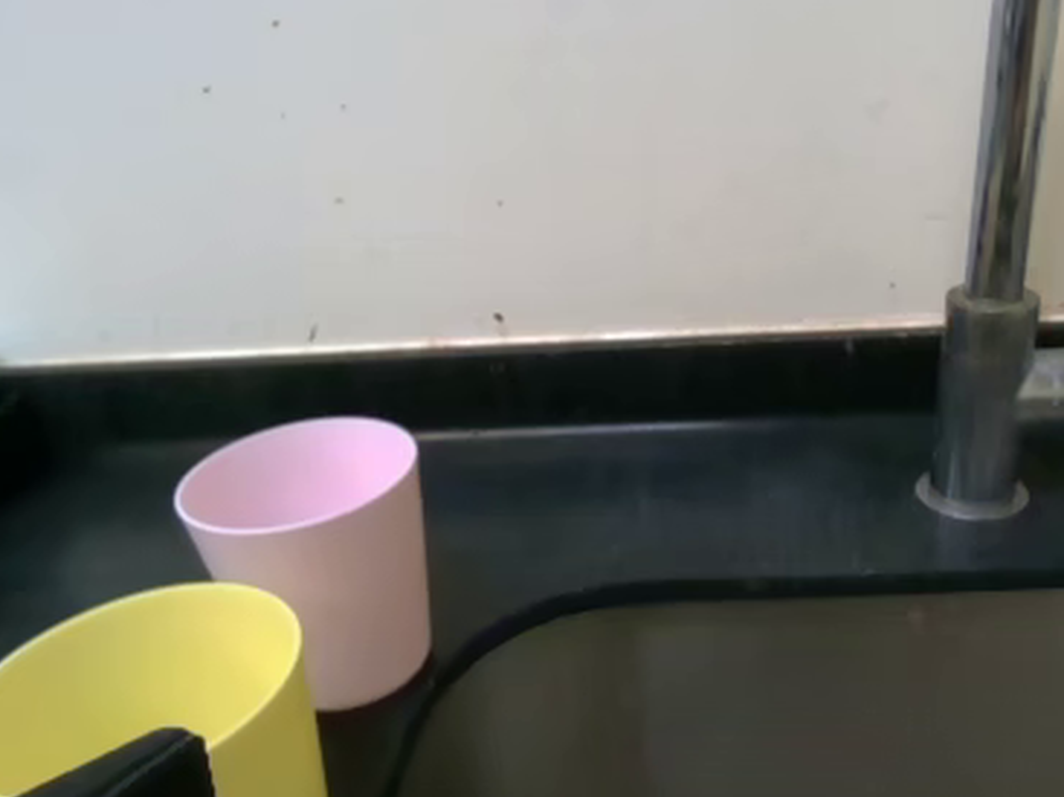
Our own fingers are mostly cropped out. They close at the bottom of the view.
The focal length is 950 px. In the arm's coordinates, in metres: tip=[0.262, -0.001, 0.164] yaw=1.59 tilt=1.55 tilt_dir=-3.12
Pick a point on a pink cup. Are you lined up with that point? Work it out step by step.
Pink cup: at (323, 488)
Going straight down, the gripper lands: below the image
Error right in the image ≈ -0.137 m
Error up in the image ≈ 0.219 m
Image right, in the arm's axes = (cos(yaw), sin(yaw)) = (cos(1.59), sin(1.59)) = (-0.019, 1.000)
Image up, in the arm's axes = (-sin(yaw), cos(yaw)) = (-1.000, -0.019)
Move = error right × image right + error up × image up = -0.137 × (-0.019, 1.000) + 0.219 × (-1.000, -0.019) = (-0.216, -0.141) m
Target = tip + move = (0.262, -0.001) + (-0.216, -0.141) = (0.046, -0.142) m
Distance to move = √((-0.216)² + (-0.141)²) = 0.258 m
Lined up (within 0.02 m)? 0.258 ≥ 0.02, so no
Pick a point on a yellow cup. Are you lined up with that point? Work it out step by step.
Yellow cup: at (175, 656)
Going straight down, the gripper lands: below the image
Error right in the image ≈ -0.147 m
Error up in the image ≈ 0.126 m
Image right, in the arm's axes = (cos(yaw), sin(yaw)) = (cos(1.59), sin(1.59)) = (-0.019, 1.000)
Image up, in the arm's axes = (-sin(yaw), cos(yaw)) = (-1.000, -0.019)
Move = error right × image right + error up × image up = -0.147 × (-0.019, 1.000) + 0.126 × (-1.000, -0.019) = (-0.123, -0.149) m
Target = tip + move = (0.262, -0.001) + (-0.123, -0.149) = (0.139, -0.150) m
Distance to move = √((-0.123)² + (-0.149)²) = 0.193 m
Lined up (within 0.02 m)? 0.193 ≥ 0.02, so no
